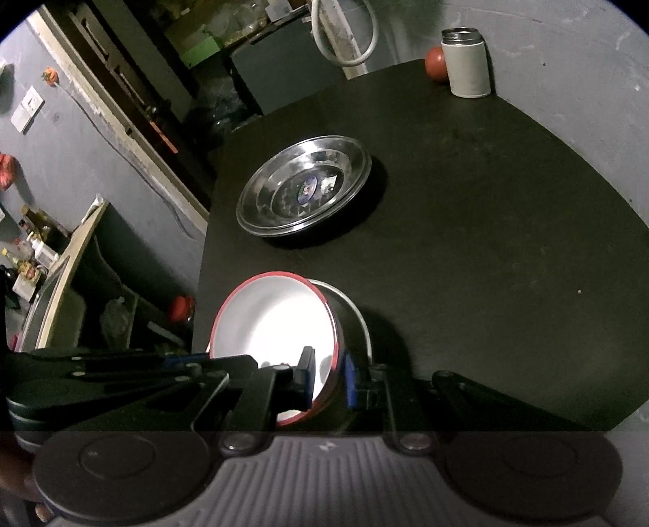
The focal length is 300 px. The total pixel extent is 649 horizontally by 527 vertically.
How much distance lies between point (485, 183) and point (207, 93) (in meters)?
1.934

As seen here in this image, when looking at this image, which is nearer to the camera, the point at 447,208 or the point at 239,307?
the point at 239,307

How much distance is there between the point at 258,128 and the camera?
560mm

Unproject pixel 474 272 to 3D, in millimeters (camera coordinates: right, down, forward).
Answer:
(116, -9, 224)

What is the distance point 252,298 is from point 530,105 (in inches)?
16.51

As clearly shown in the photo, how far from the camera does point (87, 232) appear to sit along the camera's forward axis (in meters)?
0.775

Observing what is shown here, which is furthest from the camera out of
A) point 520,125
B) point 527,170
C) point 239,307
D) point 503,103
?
point 503,103

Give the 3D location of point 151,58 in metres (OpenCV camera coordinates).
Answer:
(-1.154, -1.445, 1.256)

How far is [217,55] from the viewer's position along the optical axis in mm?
1422

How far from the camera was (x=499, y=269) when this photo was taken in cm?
21.6

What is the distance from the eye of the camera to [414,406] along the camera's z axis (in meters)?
0.071

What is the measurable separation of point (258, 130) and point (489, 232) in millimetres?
511

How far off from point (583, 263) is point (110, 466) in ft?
0.971

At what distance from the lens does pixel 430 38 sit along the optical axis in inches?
17.02

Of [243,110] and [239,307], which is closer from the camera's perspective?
[239,307]

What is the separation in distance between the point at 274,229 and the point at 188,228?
3.123ft

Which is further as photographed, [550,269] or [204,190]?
[204,190]

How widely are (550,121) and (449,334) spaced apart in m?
0.316

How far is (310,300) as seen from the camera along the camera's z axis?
0.170 m

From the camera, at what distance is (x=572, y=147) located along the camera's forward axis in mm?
247

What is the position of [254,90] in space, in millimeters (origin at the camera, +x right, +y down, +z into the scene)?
(-316, -802, 1035)

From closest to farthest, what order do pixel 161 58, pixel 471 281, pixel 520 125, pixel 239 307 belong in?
pixel 239 307
pixel 471 281
pixel 520 125
pixel 161 58

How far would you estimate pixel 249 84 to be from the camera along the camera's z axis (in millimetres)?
1015
